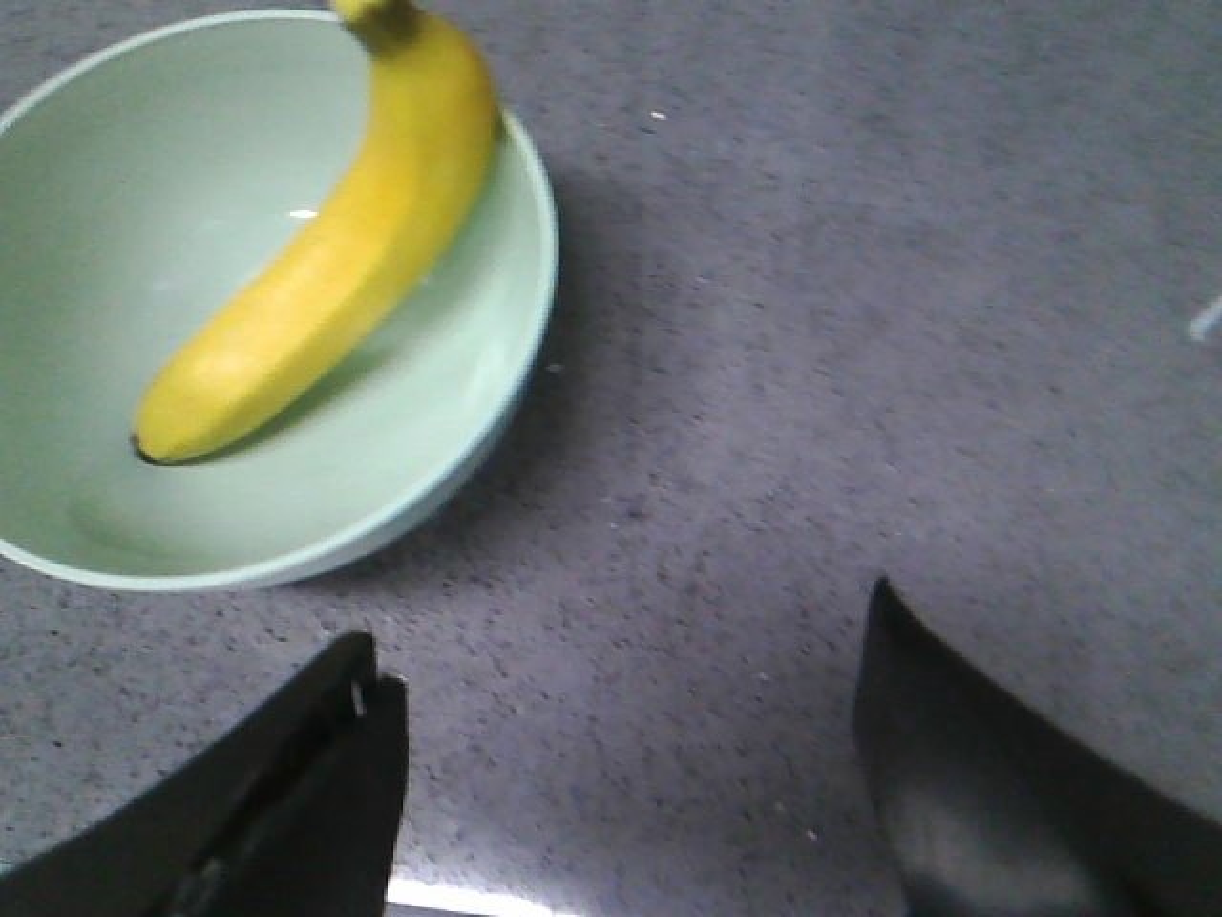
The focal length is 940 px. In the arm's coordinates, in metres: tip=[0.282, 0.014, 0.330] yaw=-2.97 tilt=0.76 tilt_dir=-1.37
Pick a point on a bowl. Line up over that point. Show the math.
Bowl: at (163, 167)
Where the gripper would land: (644, 785)
Error right in the picture ≈ -0.167 m
Error up in the picture ≈ 0.209 m
Picture right, in the arm's axes = (cos(yaw), sin(yaw)) = (cos(-2.97), sin(-2.97)) = (-0.985, -0.171)
Picture up, in the arm's axes = (-sin(yaw), cos(yaw)) = (0.171, -0.985)
Move = error right * picture right + error up * picture up = -0.167 * (-0.985, -0.171) + 0.209 * (0.171, -0.985) = (0.200, -0.177) m
Goal = tip + move = (0.282, 0.014) + (0.200, -0.177) = (0.482, -0.163) m
Length of the move = sqrt(0.200^2 + (-0.177)^2) = 0.267 m
Lined up to begin with (within 0.02 m)? 0.267 >= 0.02, so no
